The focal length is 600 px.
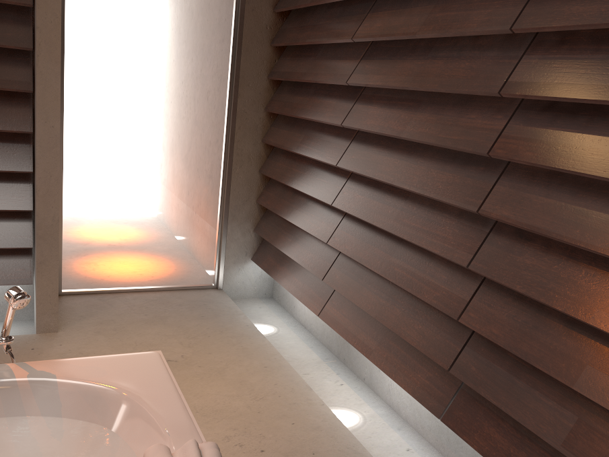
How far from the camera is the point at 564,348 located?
1.69m

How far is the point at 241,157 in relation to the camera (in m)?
3.65

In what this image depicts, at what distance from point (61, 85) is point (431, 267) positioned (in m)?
2.17

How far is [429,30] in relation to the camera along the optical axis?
2192 millimetres

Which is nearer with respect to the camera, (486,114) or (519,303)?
(519,303)

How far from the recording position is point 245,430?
227 cm

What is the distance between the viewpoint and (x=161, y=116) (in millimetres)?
3409

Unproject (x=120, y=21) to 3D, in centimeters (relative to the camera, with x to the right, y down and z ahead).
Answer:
(-98, -110, 320)

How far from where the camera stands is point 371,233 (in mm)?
2655

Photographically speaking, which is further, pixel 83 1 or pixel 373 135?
pixel 83 1

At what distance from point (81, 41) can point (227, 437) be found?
2.18 meters

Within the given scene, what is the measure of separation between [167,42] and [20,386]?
7.64 ft

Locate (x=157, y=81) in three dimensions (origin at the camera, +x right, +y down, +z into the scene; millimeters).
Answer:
(-824, -823, 3357)

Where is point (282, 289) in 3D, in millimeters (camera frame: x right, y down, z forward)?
(-143, 393, 3823)

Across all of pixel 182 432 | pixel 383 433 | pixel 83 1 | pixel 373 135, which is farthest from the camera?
pixel 83 1

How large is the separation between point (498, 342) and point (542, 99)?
29.3 inches

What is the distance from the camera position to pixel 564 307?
5.41ft

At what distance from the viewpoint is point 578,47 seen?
1704mm

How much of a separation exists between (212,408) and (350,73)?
1.59 metres

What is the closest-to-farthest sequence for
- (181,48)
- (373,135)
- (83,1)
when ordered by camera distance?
(373,135) → (83,1) → (181,48)

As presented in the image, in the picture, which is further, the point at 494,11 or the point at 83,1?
the point at 83,1

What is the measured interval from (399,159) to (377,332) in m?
0.75

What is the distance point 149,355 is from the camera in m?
1.69
